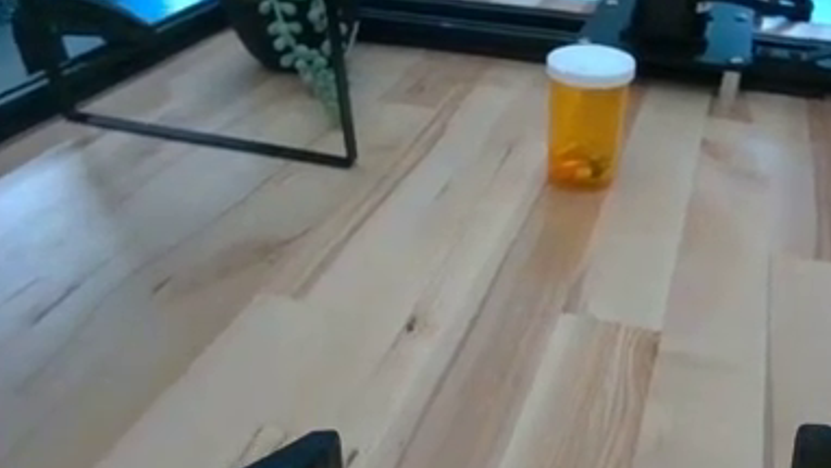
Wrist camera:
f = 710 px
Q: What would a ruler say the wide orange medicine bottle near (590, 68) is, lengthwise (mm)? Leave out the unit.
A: 75
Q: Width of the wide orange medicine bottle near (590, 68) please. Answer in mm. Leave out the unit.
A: 38
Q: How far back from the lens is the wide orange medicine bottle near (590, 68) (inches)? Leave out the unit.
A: 14.1
